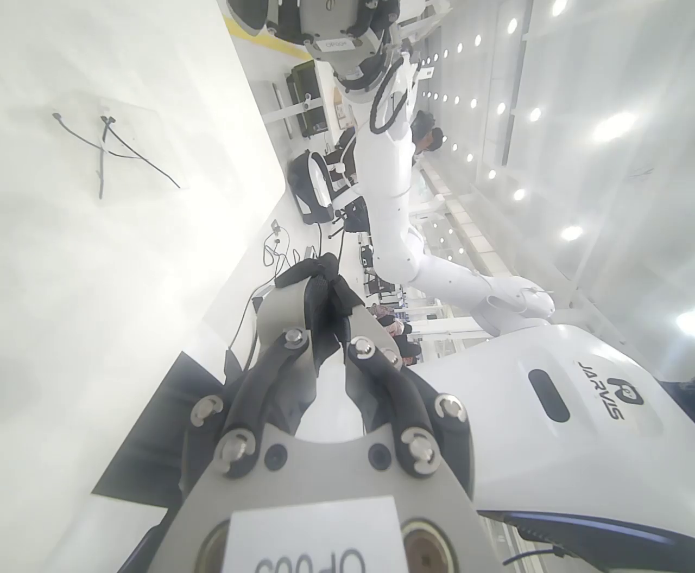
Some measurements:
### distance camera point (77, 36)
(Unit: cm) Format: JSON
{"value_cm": 26}

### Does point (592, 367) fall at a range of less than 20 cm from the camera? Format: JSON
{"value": false}

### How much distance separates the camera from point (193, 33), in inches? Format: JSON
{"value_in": 17}

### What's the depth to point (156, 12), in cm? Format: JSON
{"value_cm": 37}

